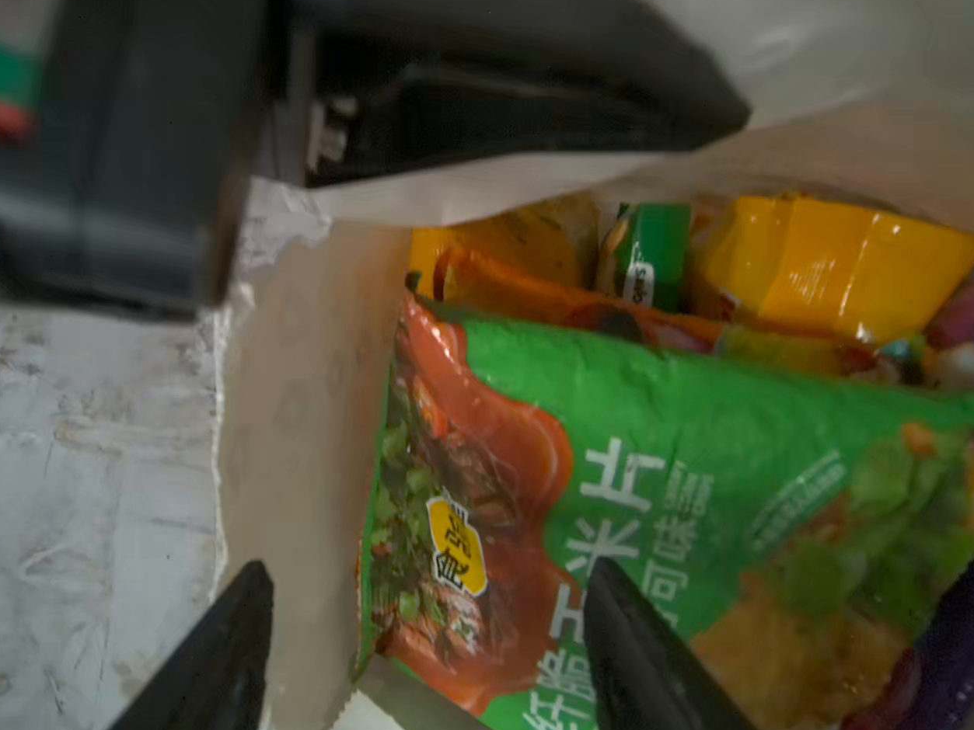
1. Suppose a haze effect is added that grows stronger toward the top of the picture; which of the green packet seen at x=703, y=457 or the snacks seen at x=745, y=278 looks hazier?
the snacks
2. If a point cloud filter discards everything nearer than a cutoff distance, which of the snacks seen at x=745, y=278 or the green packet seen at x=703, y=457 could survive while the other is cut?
the snacks
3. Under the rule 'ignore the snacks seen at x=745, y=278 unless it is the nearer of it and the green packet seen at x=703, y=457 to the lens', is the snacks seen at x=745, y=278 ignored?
yes
